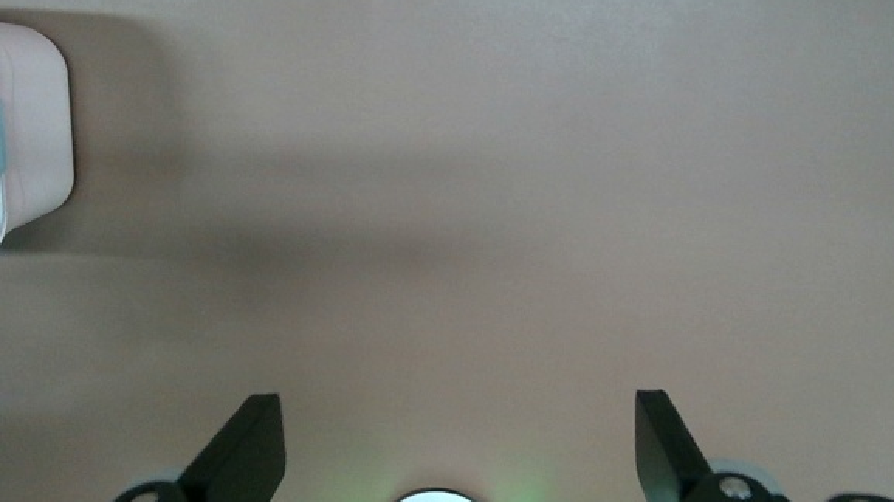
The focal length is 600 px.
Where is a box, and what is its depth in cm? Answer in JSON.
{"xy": [33, 129], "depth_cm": 55.2}
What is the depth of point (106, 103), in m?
0.63
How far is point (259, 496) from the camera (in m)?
0.13
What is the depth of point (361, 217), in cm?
65.6
